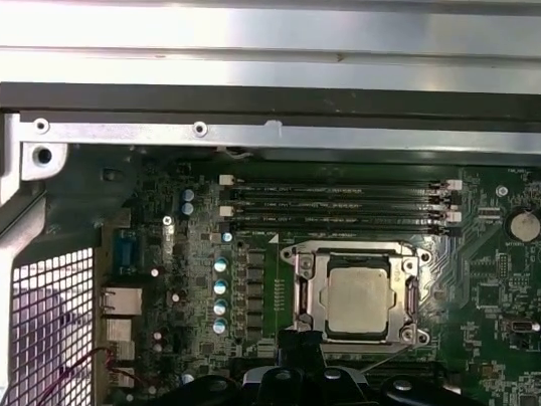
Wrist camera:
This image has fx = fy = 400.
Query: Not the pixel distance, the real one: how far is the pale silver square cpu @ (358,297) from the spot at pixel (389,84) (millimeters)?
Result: 158 millimeters.
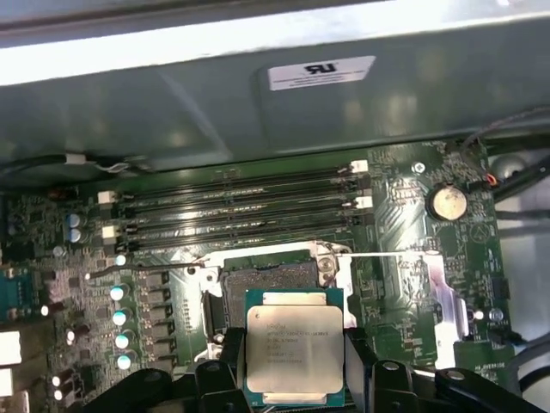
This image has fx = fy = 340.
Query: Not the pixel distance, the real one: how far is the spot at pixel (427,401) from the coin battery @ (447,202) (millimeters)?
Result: 133 millimeters.
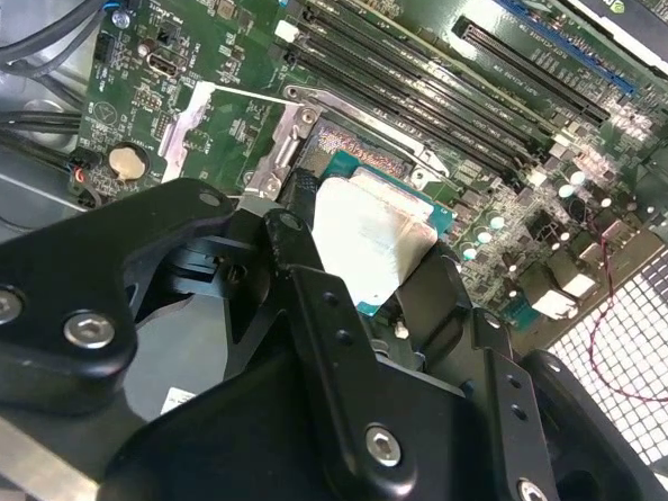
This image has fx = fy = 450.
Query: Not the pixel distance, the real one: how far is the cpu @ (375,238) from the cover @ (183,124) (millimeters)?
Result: 106 millimeters.
